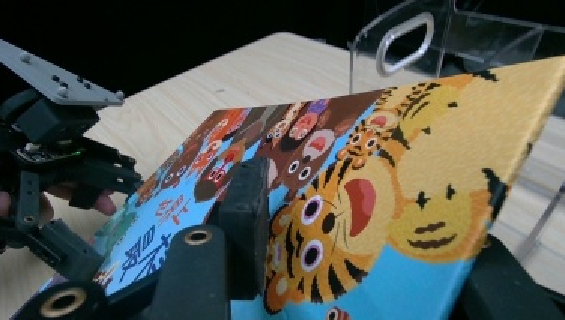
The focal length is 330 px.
range to the rack @ (451, 35) ... 30 cm
the book @ (389, 179) to the rack @ (451, 35) straight line ... 28 cm
point (410, 202) distance to camera ... 7 cm
the book @ (389, 179) depth (from camera) ... 8 cm
